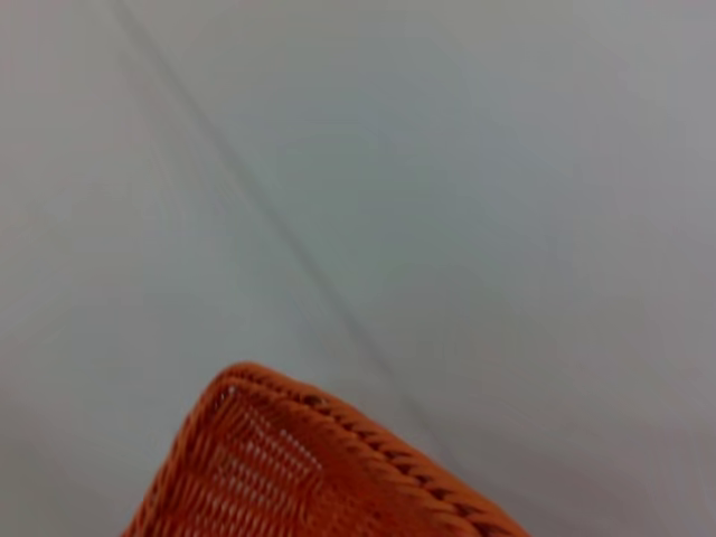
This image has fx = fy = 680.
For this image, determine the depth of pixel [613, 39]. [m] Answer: The camera is 0.25 metres from pixel [613, 39].
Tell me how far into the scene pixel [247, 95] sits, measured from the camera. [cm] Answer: I'd say 35 centimetres.
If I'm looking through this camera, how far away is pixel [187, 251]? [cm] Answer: About 43 centimetres from the camera.
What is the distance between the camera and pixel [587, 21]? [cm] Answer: It's roughly 26 centimetres from the lens.
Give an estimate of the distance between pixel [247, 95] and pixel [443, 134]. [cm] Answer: It comes to 11 centimetres.
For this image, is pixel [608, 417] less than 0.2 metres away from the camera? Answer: no
